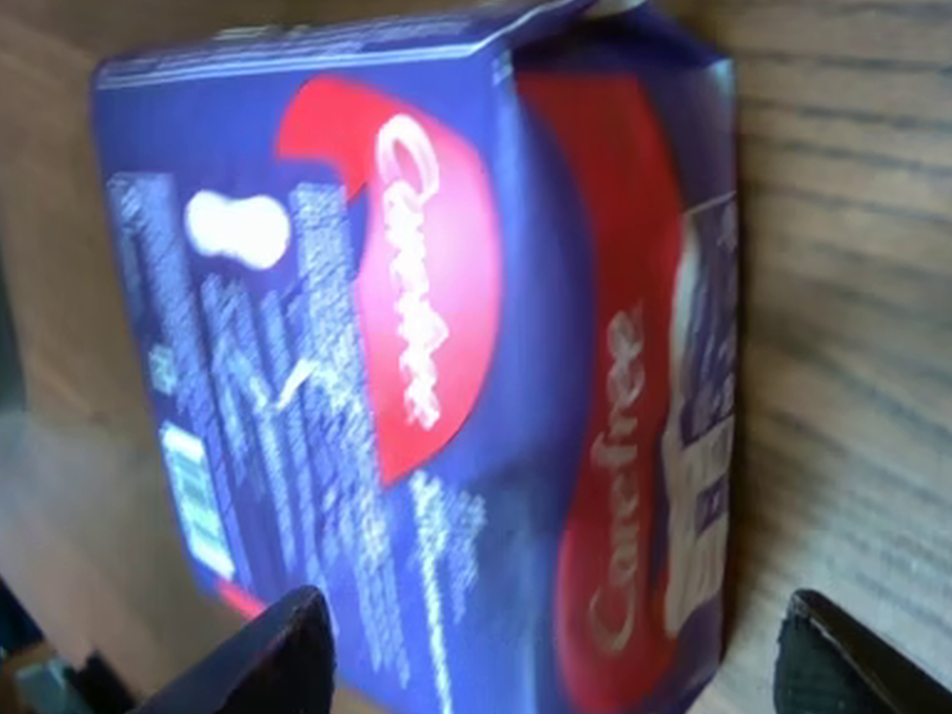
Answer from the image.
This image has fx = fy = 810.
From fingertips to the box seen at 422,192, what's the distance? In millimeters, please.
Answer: About 56 mm.
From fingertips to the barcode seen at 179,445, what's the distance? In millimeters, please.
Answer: About 108 mm.
